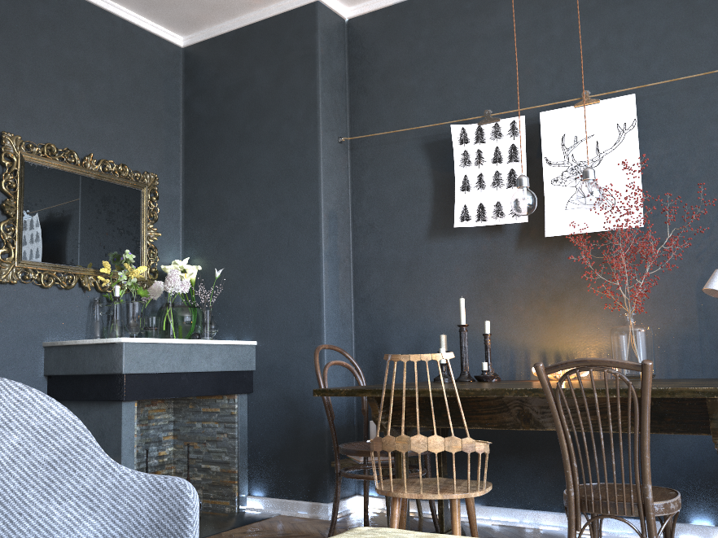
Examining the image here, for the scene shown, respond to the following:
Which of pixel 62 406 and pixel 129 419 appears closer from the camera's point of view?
pixel 62 406

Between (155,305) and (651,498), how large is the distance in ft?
10.4

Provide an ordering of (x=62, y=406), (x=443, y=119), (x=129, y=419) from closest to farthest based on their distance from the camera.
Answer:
(x=62, y=406) → (x=129, y=419) → (x=443, y=119)

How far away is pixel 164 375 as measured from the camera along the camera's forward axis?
363 centimetres

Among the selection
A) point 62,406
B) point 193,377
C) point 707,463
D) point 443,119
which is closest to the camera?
point 62,406

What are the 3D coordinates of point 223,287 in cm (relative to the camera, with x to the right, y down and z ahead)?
(-83, 12, 442)

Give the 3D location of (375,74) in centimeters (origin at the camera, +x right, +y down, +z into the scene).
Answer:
(10, -117, 435)

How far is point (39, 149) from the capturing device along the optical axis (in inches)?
149

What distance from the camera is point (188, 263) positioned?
459 cm

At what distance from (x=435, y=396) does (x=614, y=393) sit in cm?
61

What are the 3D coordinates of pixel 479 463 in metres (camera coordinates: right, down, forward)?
(0.41, 0.67, 2.48)

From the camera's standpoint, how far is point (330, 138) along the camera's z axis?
4.23 metres

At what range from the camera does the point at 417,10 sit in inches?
167

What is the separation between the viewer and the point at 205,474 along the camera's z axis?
4195mm

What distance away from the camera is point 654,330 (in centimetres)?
340

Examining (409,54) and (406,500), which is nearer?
(406,500)

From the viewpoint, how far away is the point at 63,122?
3951 millimetres

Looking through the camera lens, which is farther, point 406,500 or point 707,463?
point 707,463

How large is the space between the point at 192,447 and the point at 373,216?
68.7 inches

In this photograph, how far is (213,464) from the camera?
4.17 meters

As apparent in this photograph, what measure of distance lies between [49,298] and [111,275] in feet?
1.15

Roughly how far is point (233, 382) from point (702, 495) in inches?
95.3

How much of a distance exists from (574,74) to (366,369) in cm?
194
